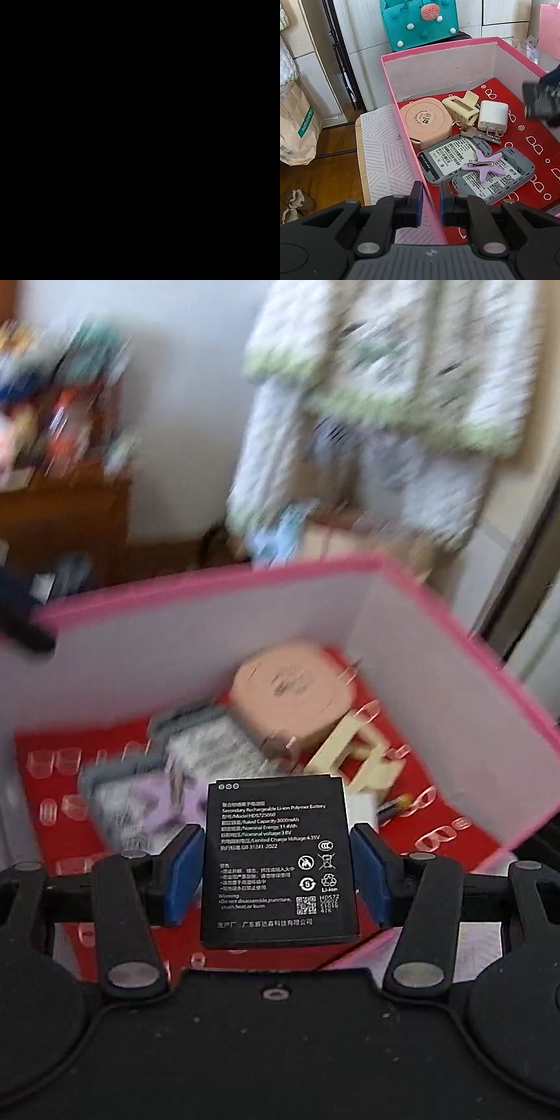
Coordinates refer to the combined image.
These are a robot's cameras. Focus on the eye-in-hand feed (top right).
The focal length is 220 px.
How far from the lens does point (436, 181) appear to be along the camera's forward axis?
0.854ft

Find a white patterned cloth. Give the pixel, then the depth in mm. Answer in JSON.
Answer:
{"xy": [386, 159], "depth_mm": 302}

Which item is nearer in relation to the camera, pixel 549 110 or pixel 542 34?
pixel 549 110

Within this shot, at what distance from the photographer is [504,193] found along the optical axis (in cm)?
22.7

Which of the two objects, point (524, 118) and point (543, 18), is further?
point (543, 18)

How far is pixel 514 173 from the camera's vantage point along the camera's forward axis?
244mm

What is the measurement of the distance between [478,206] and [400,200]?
0.037 meters

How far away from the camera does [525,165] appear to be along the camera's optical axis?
24.4 cm

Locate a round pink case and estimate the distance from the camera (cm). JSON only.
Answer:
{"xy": [425, 120], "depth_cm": 30.9}

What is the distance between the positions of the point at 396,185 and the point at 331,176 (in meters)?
0.984

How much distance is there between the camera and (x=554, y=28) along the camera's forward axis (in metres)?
0.797

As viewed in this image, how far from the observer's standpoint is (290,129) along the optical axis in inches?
33.63

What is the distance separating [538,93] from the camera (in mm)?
199

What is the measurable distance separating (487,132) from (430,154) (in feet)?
0.295

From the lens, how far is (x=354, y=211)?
0.081 m

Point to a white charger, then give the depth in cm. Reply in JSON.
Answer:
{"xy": [493, 116], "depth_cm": 29.9}

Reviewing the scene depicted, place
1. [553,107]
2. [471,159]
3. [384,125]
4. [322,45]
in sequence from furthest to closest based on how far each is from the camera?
[322,45], [384,125], [471,159], [553,107]

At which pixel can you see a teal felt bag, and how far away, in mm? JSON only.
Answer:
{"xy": [419, 16], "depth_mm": 725}

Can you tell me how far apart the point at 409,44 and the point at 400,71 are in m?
0.551

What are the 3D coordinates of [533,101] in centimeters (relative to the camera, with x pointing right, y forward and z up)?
(11.7, 19.8, 3.9)

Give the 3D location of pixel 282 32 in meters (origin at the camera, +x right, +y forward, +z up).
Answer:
(-0.693, 0.809, 0.528)

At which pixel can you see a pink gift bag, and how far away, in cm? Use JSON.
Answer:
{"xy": [559, 29], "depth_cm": 77.3}

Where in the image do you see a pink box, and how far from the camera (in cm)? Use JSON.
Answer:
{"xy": [484, 43], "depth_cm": 33.0}
